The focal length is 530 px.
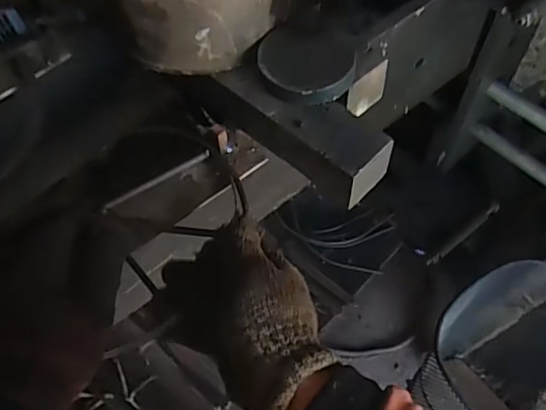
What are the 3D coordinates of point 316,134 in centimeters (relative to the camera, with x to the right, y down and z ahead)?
(3.4, -5.5, 41.4)

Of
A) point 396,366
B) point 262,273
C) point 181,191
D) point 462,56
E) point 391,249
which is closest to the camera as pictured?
point 262,273

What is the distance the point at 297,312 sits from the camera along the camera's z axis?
1.125ft

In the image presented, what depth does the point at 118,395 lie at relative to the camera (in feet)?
2.881

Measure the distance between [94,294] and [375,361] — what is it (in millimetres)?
1069

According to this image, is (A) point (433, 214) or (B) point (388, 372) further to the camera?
(B) point (388, 372)

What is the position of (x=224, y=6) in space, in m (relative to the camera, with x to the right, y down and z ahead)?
(-0.037, -0.151, 0.404)

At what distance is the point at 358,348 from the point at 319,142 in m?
1.043

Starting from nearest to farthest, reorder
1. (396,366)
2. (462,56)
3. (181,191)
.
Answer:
1. (181,191)
2. (462,56)
3. (396,366)

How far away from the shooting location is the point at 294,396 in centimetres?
31.5

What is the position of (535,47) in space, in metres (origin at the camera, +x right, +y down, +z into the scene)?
(0.525, -0.315, 1.055)

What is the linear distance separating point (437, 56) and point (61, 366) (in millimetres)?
544

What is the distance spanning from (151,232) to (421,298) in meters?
1.027

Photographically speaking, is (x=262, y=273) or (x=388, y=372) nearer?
(x=262, y=273)

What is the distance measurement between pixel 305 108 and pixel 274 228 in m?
0.626

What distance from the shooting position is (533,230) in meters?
1.190

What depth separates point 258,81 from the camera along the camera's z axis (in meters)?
0.441

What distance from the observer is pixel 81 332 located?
350 mm

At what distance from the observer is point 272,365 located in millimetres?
323

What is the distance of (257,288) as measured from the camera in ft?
1.120

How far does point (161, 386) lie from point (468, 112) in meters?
0.667

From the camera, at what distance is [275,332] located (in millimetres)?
328
